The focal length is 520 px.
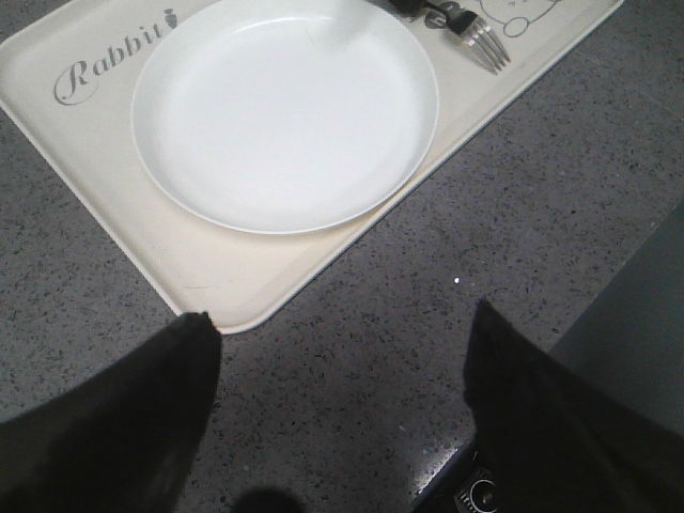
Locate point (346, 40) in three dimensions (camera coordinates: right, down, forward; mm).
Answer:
(3, -131, 357)

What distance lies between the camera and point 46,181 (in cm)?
32.2

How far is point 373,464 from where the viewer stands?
249 mm

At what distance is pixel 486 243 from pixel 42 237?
0.255 meters

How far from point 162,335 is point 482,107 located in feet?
0.939

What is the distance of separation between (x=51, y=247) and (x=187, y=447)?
248 mm

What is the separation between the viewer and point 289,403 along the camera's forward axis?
26.2 cm

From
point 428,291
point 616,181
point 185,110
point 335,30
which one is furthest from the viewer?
point 335,30

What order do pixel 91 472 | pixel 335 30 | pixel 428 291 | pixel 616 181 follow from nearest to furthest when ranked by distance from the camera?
pixel 91 472
pixel 428 291
pixel 616 181
pixel 335 30

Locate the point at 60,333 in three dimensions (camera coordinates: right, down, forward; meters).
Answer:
(-0.150, 0.054, 0.281)

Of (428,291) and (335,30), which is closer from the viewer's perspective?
(428,291)

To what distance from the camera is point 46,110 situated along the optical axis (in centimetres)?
34.2

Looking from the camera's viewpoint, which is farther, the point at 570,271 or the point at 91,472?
the point at 570,271

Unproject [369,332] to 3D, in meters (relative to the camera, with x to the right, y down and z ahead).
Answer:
(0.014, 0.053, 0.277)

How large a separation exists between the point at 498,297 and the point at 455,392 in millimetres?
57

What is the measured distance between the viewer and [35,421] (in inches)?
2.79

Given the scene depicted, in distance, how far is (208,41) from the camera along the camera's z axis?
0.354m

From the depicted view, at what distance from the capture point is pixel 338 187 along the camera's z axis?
0.311 m

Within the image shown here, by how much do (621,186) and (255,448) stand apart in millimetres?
251

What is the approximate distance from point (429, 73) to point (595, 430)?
286mm

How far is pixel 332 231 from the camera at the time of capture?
0.299 meters

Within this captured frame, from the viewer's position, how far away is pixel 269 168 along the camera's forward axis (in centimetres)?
31.8

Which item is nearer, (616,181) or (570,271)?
(570,271)
